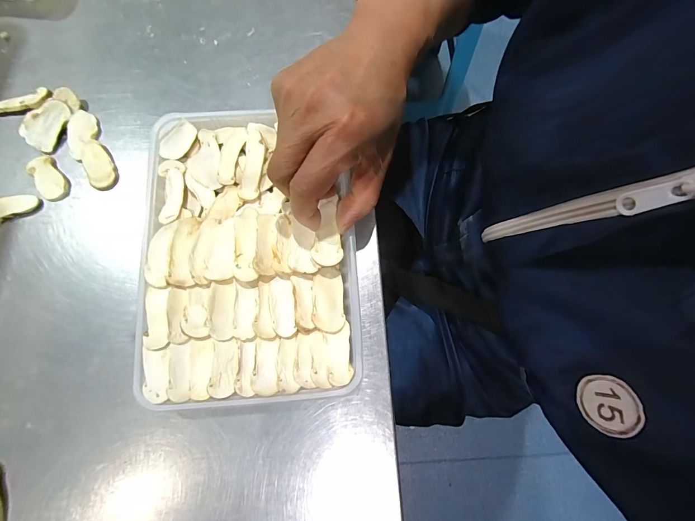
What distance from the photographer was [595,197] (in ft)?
0.538

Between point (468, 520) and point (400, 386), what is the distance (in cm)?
80.2

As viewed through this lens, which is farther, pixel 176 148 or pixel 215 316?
pixel 176 148

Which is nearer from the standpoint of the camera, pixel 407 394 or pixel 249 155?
pixel 249 155

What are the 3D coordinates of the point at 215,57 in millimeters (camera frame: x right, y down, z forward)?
(-129, -198, 316)

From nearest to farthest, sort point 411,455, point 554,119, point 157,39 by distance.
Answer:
1. point 554,119
2. point 157,39
3. point 411,455

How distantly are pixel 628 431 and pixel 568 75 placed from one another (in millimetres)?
194

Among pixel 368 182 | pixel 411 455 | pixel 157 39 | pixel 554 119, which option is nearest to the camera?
pixel 554 119

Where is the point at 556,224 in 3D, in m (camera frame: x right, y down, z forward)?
(0.121, -0.021, 0.187)

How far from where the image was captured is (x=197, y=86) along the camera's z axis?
308mm

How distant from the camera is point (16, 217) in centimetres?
27.2

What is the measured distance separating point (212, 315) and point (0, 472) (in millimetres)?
188

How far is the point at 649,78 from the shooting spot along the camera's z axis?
149 mm

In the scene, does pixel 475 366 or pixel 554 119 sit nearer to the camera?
pixel 554 119

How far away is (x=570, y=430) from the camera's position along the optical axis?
0.189 meters

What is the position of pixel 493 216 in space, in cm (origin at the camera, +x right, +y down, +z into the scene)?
(10.3, -3.2, 23.0)

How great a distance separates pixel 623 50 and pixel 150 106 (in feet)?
1.160

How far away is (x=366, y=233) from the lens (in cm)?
27.7

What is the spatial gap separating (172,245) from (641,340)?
0.289 metres

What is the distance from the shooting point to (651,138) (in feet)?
0.448

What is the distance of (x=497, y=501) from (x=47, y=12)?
4.201 ft

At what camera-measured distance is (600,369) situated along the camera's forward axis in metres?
0.175

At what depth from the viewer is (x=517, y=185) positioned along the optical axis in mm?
205
